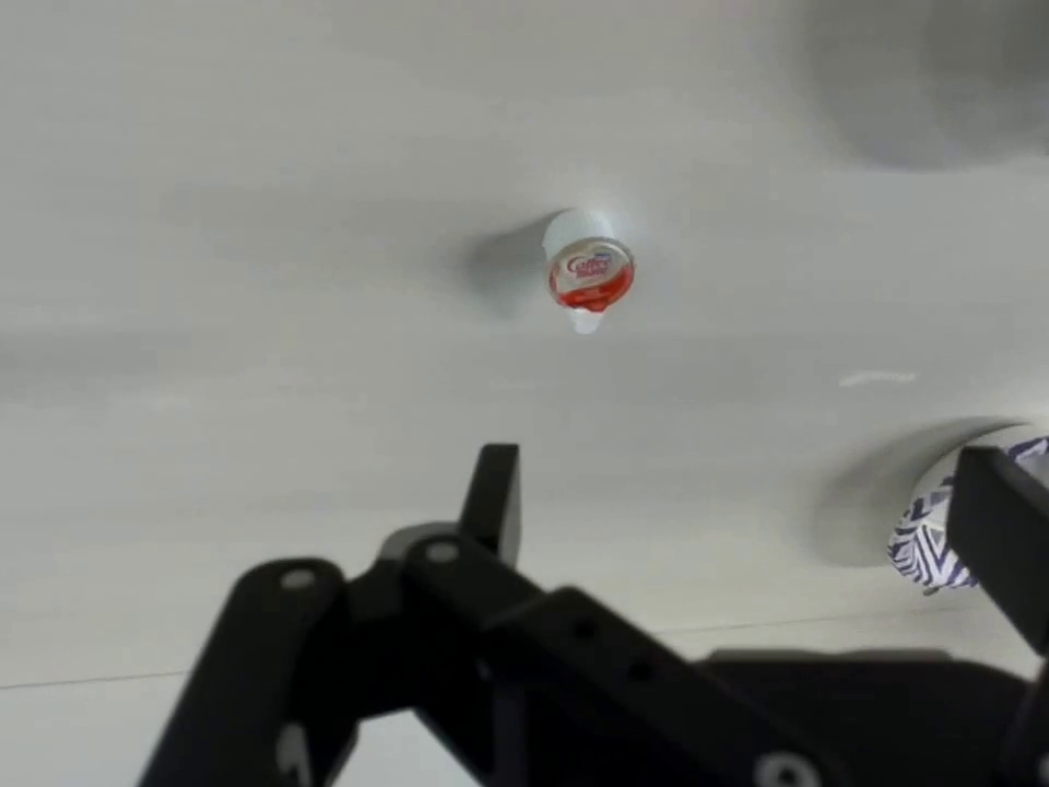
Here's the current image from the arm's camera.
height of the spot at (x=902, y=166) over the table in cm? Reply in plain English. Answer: It's 0.0 centimetres up.
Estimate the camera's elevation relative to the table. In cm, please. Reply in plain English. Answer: It's 26.6 centimetres up.
